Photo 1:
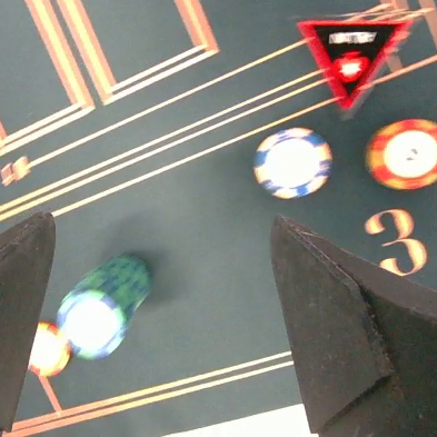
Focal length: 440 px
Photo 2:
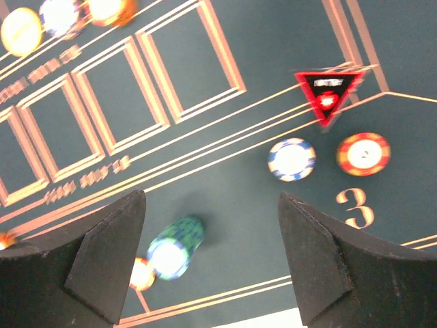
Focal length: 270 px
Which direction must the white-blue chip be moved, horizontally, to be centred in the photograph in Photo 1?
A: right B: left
B
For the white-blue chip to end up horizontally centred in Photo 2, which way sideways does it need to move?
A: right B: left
B
